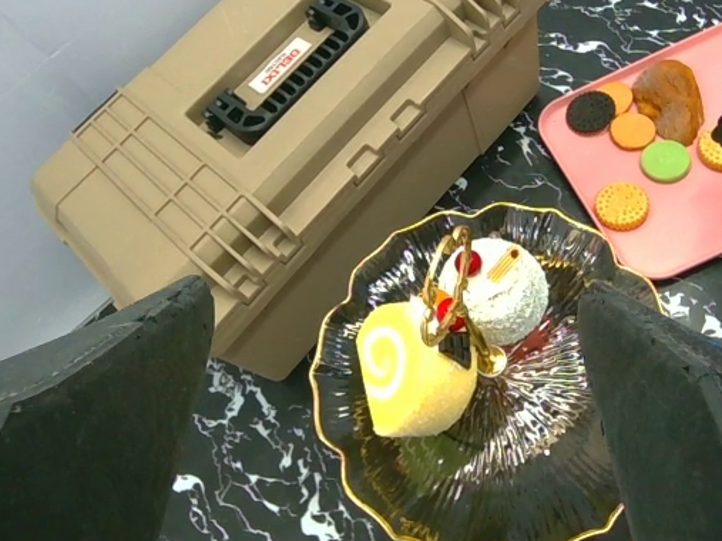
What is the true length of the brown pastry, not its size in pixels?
3.2 inches
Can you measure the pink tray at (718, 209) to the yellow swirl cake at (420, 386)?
15.9 inches
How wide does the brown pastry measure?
2.1 inches
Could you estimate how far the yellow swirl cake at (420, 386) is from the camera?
10.4 inches
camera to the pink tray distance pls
21.6 inches
